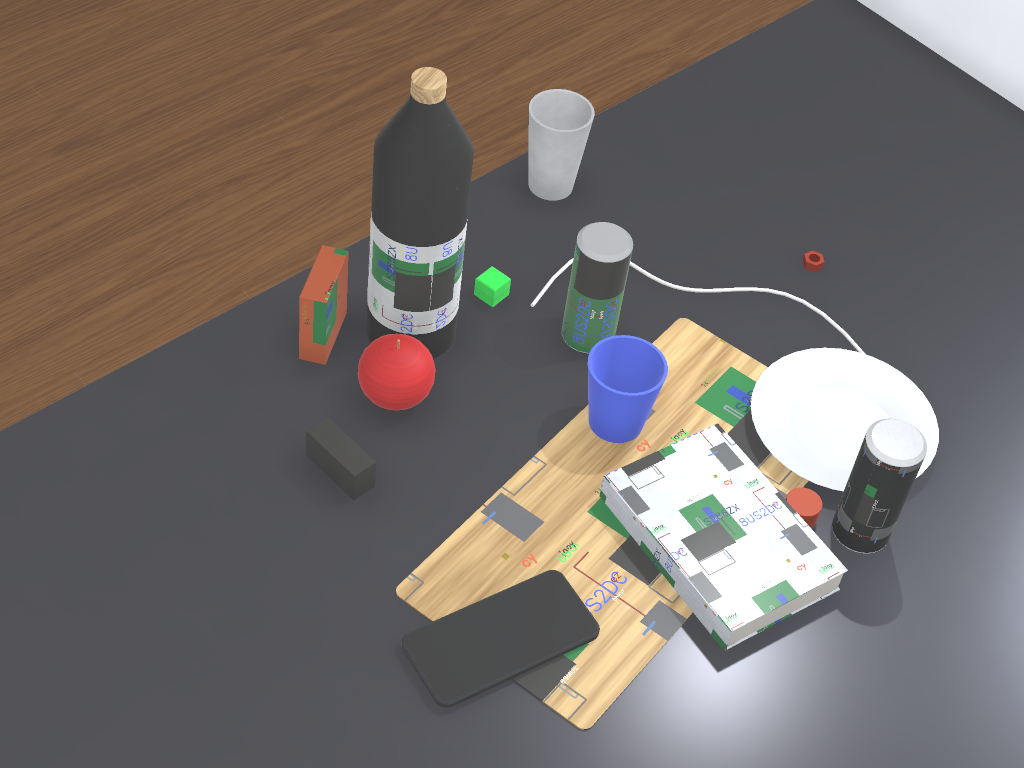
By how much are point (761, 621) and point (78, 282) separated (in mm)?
1377

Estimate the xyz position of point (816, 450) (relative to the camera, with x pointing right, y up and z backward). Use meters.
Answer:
(0.287, -0.063, -1.629)

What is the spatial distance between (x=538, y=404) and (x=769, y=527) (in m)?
0.26

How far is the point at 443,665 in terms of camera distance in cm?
143.1

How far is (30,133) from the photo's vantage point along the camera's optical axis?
8.899 feet

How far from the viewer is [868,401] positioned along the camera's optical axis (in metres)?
1.68

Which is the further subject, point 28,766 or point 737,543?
point 737,543

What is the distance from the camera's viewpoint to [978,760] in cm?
143.0

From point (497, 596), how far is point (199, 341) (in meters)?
0.40

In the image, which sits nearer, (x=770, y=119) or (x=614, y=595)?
(x=614, y=595)

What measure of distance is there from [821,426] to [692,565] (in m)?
0.24

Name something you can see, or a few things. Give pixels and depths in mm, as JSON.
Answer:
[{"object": "plate", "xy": [833, 410], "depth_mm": 1665}, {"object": "book", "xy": [722, 535], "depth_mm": 1519}]

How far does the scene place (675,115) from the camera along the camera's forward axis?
1946mm

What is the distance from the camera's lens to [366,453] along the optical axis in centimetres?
153.9

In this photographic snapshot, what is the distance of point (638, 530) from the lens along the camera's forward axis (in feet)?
5.03

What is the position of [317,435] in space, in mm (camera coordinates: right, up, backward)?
(-174, -46, -1547)

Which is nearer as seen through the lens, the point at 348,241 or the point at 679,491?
the point at 679,491

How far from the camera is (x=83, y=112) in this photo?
108.52 inches
